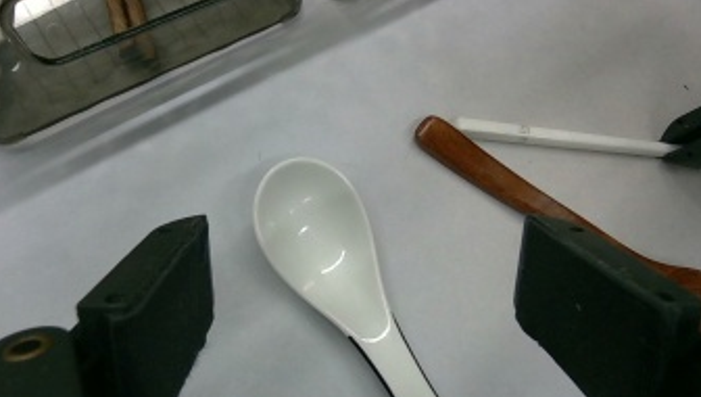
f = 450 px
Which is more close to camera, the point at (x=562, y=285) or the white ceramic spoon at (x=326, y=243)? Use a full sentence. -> Out of the point at (x=562, y=285) and the white ceramic spoon at (x=326, y=243), closest to the camera is the point at (x=562, y=285).
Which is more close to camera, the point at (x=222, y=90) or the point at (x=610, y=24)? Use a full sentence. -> Out of the point at (x=222, y=90) and the point at (x=610, y=24), closest to the camera is the point at (x=222, y=90).
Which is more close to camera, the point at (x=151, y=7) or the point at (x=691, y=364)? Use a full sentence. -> Out of the point at (x=151, y=7) and the point at (x=691, y=364), closest to the camera is the point at (x=691, y=364).
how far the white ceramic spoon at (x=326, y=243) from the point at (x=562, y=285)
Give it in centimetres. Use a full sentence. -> The vector from the white ceramic spoon at (x=326, y=243) to the point at (x=562, y=285) has a length of 10.7 centimeters.
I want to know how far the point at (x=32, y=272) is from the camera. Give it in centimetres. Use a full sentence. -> In this image, the depth of the point at (x=32, y=272) is roughly 15.9 centimeters.
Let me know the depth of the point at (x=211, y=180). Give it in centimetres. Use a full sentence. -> Looking through the camera, the point at (x=211, y=180) is about 18.4 centimeters away.
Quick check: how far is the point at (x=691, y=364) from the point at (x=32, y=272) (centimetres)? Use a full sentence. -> The Euclidean distance from the point at (x=691, y=364) to the point at (x=32, y=272) measures 19.0 centimeters.
